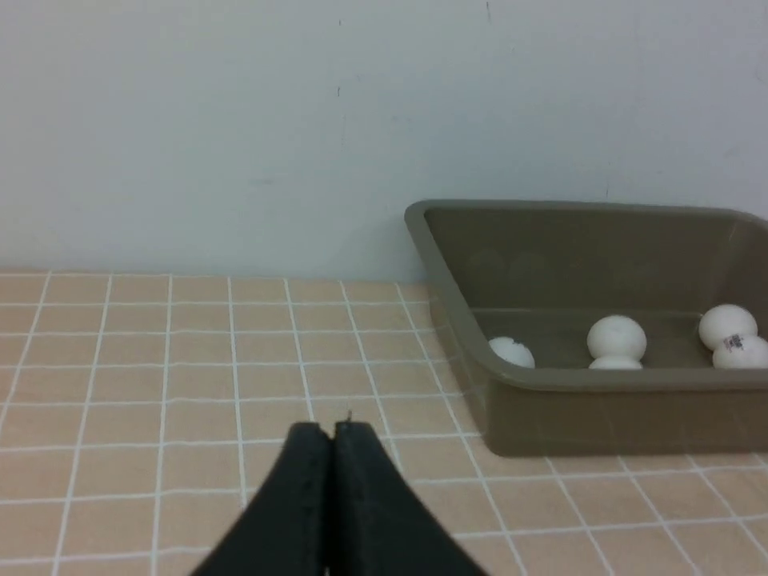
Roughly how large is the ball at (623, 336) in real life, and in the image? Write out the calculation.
True size: about 3.9 cm
Endpoints: (588, 335), (645, 338)
Size in pixels = sqrt((645 - 588)^2 + (338 - 335)^2) = 57 px
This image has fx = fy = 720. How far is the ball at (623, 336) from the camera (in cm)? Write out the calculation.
Distance = focal length * true size / size in pixels = 720 * 3.9 / 57 = 49.3 cm
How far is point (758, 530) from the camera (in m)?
0.414
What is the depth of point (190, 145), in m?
0.545
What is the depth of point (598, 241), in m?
0.574
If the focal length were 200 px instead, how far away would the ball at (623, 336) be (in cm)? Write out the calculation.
Distance = focal length * true size / size in pixels = 200 * 3.9 / 57 = 13.7 cm
